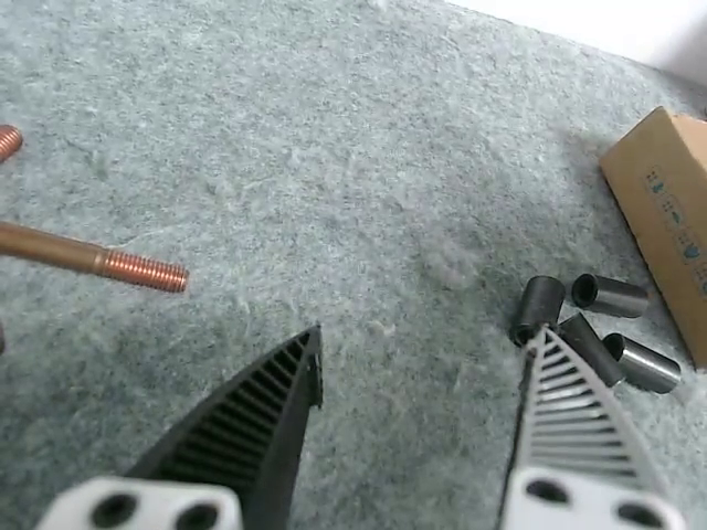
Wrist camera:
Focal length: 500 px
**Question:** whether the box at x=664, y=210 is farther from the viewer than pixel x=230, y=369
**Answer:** Yes

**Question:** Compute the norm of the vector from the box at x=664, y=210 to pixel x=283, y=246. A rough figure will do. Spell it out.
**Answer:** Twenty-two centimetres

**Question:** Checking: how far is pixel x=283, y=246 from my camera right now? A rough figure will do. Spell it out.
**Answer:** Twenty-one centimetres

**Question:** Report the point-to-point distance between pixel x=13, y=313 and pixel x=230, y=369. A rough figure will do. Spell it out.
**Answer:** Seven centimetres

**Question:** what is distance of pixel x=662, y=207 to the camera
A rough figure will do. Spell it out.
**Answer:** Twenty-nine centimetres

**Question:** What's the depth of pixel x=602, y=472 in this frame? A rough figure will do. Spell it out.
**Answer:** Eight centimetres

